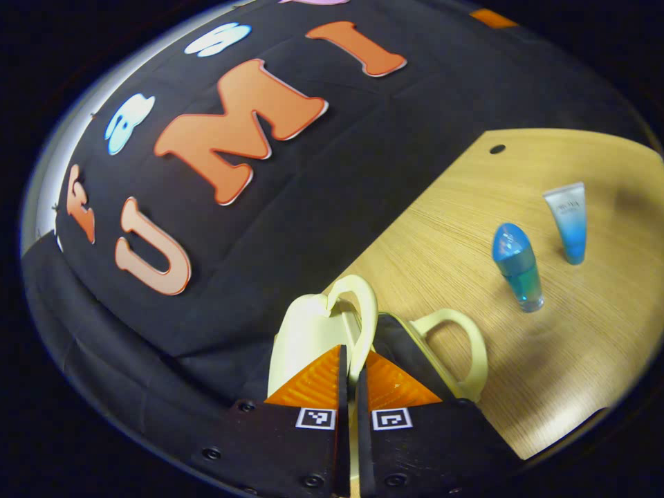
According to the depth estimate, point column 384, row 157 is 573 millimetres from the camera.
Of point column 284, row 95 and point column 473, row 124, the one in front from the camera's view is point column 284, row 95.
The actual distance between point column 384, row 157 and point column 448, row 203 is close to 235 millimetres.
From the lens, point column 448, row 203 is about 518 millimetres away.
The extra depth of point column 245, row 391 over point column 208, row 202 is 241 millimetres.
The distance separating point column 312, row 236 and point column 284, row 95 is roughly 475 millimetres.
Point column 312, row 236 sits 664 millimetres from the camera.
